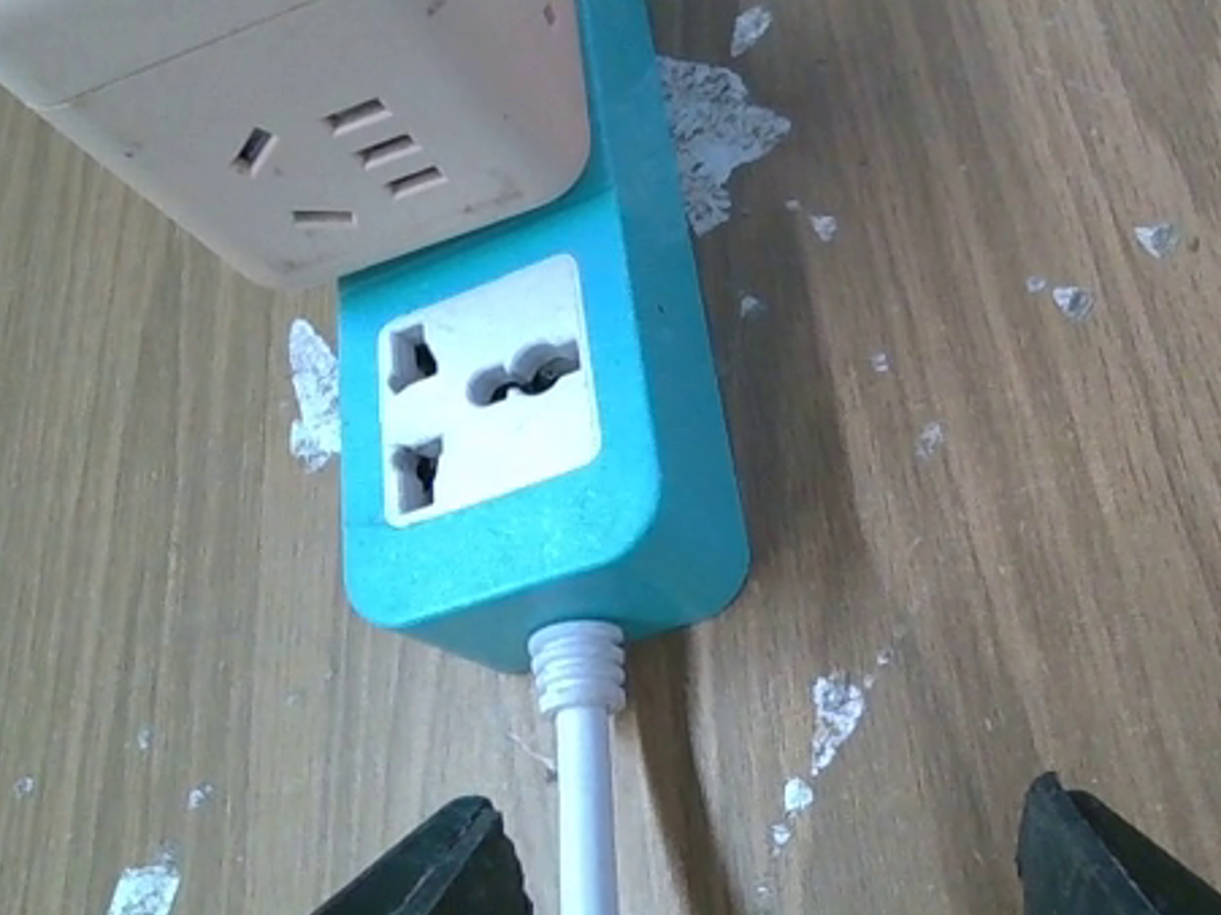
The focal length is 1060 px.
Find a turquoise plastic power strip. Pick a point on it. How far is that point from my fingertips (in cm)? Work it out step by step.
Where the fingertips would meet: pixel (773, 855), depth ≈ 9.6 cm
Turquoise plastic power strip: pixel (629, 540), depth ≈ 13.2 cm
Forward = object depth − fingertip depth = 13.2 − 9.6 = 3.6 cm
Right of the fingertips ≈ -1.8 cm
Down from the fingertips ≈ -2.7 cm
Straight-line distance = √(forward² + right² + down²) = √(3.6² + (-1.8)² + (-2.7)²) = 4.8 cm
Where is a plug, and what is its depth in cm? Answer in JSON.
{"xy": [309, 39], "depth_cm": 11.8}
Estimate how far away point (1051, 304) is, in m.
0.157
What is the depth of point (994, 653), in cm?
14.3
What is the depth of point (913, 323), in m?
0.164
